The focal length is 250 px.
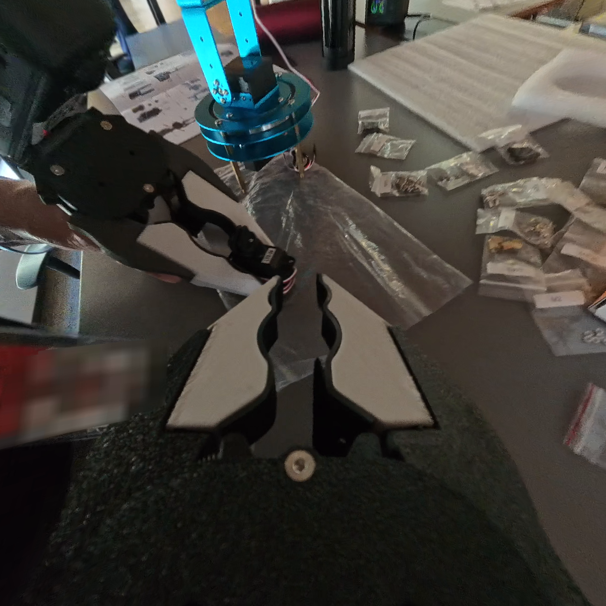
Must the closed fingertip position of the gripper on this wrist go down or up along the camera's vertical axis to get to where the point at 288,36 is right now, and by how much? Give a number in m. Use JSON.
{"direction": "up", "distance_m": 0.528}

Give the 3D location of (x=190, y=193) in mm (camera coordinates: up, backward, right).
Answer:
(80, -186, -83)

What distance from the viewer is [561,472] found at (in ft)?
0.450

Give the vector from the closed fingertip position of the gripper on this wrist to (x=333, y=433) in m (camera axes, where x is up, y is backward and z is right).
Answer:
(-0.098, -0.010, 0.020)

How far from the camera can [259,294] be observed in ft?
0.374

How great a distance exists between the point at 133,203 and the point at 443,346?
0.230m

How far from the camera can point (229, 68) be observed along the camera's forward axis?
237 millimetres

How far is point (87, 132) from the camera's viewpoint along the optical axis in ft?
0.510

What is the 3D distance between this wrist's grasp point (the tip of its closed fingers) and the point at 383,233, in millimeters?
128

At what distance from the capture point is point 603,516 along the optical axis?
126 millimetres

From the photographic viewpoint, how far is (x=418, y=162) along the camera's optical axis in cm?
28.5

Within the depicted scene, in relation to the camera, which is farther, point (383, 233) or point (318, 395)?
point (383, 233)

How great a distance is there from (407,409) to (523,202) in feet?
0.829

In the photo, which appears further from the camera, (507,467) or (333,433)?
(333,433)

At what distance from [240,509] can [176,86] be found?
68.3 centimetres

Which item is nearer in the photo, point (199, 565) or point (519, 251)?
point (199, 565)

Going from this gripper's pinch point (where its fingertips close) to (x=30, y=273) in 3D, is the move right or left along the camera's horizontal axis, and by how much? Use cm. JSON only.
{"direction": "left", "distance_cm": 96.5}

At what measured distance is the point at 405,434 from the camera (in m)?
0.061

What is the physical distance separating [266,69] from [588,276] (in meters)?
0.318

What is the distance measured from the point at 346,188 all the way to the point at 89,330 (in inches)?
11.46

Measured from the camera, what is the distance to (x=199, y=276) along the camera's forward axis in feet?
0.594

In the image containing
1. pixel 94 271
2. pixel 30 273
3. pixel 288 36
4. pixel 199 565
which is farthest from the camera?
pixel 30 273

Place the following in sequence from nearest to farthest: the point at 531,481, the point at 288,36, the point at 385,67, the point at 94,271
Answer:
1. the point at 531,481
2. the point at 94,271
3. the point at 385,67
4. the point at 288,36

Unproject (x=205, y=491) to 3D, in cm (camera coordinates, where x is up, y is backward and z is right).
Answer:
(-3.5, -4.8, -1.8)

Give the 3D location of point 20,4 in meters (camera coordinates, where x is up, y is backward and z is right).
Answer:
(0.094, -0.080, -0.089)

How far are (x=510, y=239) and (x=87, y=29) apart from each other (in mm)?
281

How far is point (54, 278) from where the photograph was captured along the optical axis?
1812 millimetres
